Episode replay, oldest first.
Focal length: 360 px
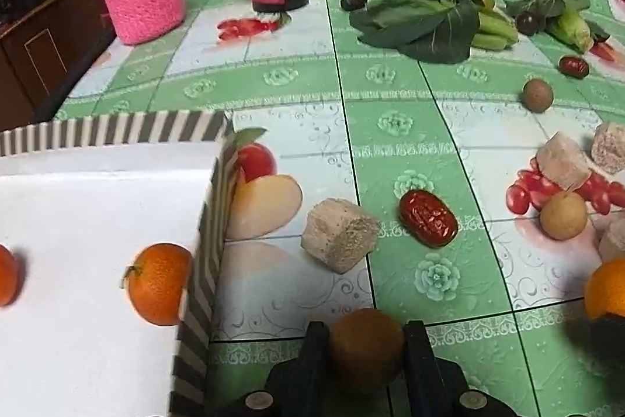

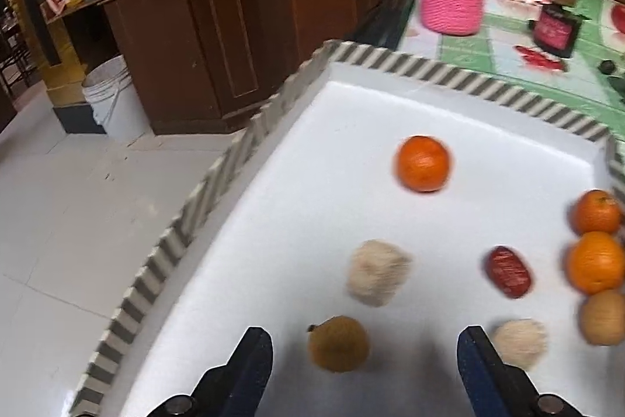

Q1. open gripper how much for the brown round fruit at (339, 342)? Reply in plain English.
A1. It's about 0.9 in across.

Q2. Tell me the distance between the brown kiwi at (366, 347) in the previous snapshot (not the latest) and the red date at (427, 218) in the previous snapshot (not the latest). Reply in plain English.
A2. I'd say 2.5 in.

